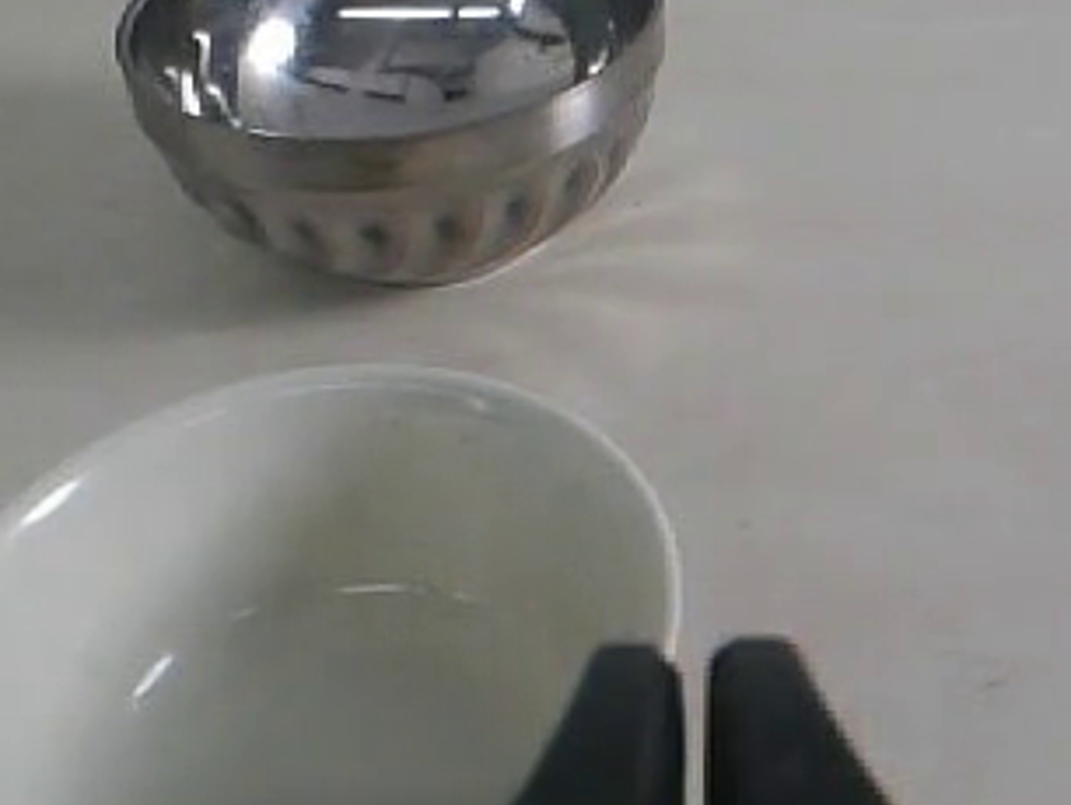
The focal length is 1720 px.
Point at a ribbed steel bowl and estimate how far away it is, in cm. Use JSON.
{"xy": [393, 78], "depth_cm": 46.9}
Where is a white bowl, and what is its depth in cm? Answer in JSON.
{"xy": [288, 663], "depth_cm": 34.2}
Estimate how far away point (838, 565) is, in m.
0.367
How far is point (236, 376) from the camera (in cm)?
42.7
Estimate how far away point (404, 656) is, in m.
0.342
